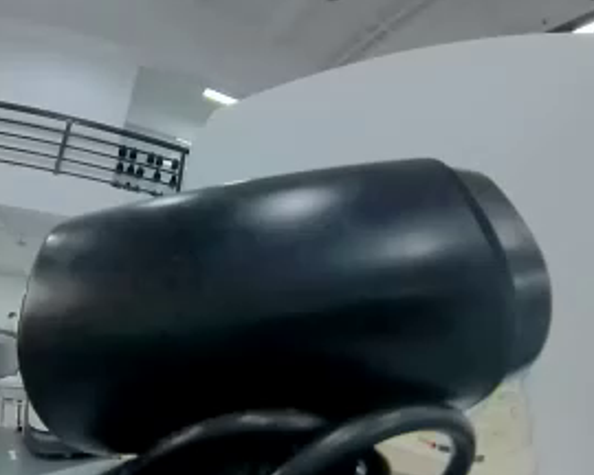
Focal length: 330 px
Seen from the camera, the spot at pixel <291, 238> lies at a depth of 7 cm.
Seen from the camera, the spot at pixel <3, 67> lies at a depth of 299 cm.
Seen from the camera, the spot at pixel <174, 335> lies at a depth of 6 cm.
Seen from the camera, the spot at pixel <106, 135> lies at a depth of 370 cm.
Seen from the camera, the spot at pixel <97, 196> lies at a depth of 326 cm.
Seen from the camera, the spot at pixel <207, 42> lies at a depth of 450 cm.
The spot at pixel <430, 443> appears at a camera distance of 89 cm.
